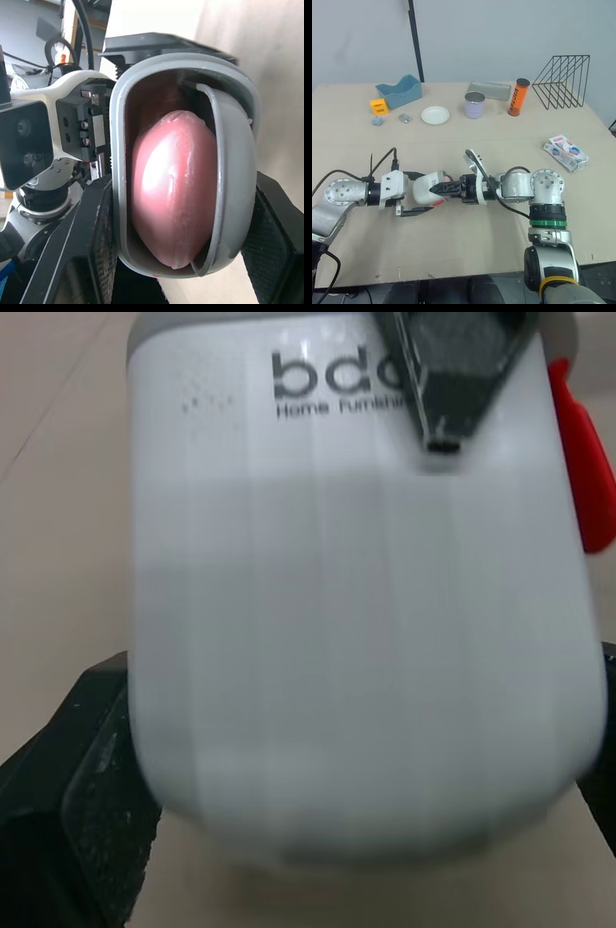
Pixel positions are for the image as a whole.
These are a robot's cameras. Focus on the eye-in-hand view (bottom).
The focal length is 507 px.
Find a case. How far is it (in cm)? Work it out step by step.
Pixel: (368, 633)
Opposite edges: (133, 587), (588, 585)
Apparent size = sqrt((588 - 133)^2 + (587 - 585)^2) = 455 px
Physical size ≈ 6.1 cm
Depth = focal length * physical size / apparent size = 507 * 6.1 / 455 = 6.8 cm
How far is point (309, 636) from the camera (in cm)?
6.3
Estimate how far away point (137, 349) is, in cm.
7.7
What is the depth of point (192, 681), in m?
0.06
